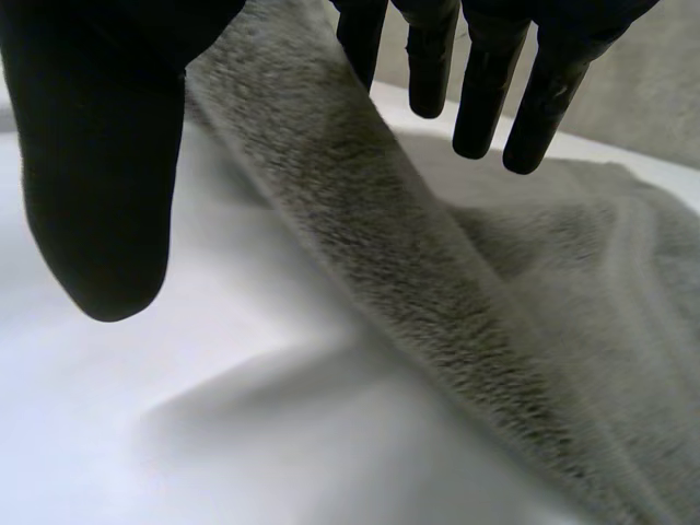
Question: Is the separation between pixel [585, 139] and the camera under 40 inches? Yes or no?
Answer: Yes

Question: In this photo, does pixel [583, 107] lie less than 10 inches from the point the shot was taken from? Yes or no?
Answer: No

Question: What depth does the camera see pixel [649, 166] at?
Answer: 19.6 inches

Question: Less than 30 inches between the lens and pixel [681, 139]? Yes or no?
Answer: Yes

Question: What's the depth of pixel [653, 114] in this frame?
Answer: 20.7 inches

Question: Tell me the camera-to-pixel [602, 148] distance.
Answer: 21.6 inches

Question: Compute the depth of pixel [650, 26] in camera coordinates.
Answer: 19.9 inches

